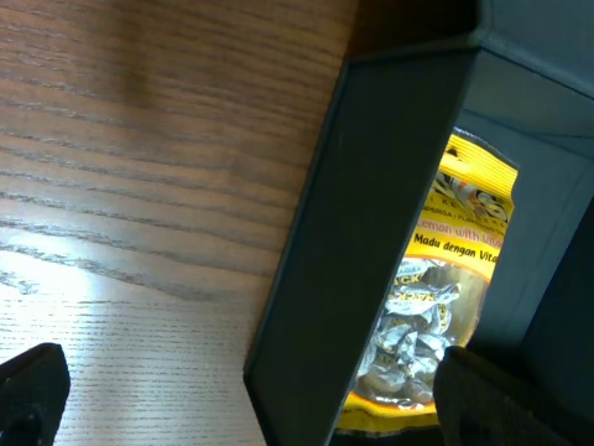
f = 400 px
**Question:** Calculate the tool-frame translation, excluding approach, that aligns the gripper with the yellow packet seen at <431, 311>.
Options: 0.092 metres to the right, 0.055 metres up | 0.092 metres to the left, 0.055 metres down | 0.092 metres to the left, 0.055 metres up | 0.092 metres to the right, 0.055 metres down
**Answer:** 0.092 metres to the right, 0.055 metres down

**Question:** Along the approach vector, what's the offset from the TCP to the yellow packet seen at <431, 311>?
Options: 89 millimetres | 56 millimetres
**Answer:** 89 millimetres

